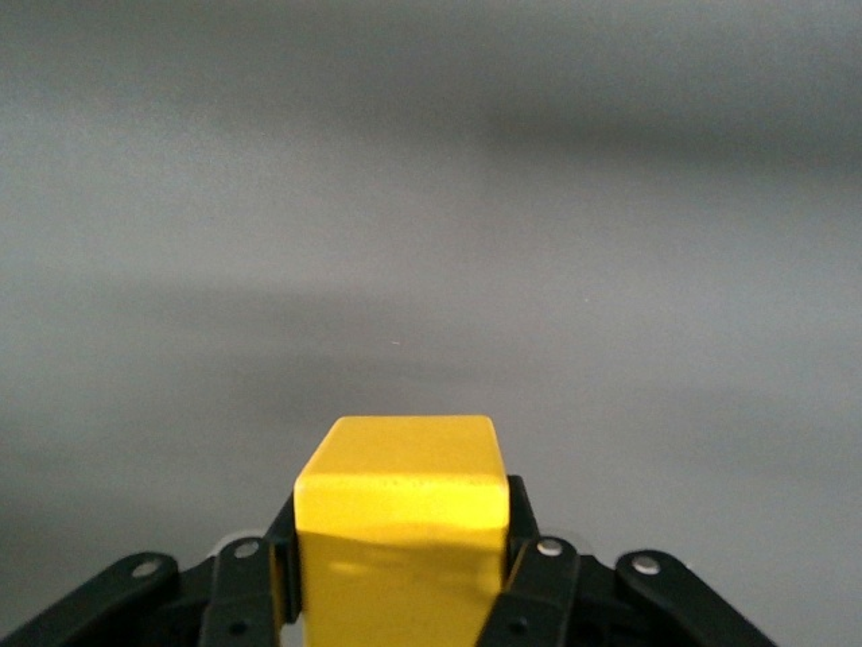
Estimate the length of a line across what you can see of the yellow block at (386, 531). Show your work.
Actual size: about 4.8 cm
Endpoints: (298, 531), (505, 531)
Apparent size = 505 - 298 = 207 px
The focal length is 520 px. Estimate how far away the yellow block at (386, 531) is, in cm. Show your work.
Depth = focal length * actual size / apparent size = 520 * 4.8 / 207 = 12.1 cm
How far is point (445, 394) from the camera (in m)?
0.407
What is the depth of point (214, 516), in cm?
44.4
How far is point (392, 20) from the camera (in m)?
0.357
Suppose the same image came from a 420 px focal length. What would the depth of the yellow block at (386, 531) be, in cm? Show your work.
Depth = focal length * actual size / apparent size = 420 * 4.8 / 207 = 9.7 cm
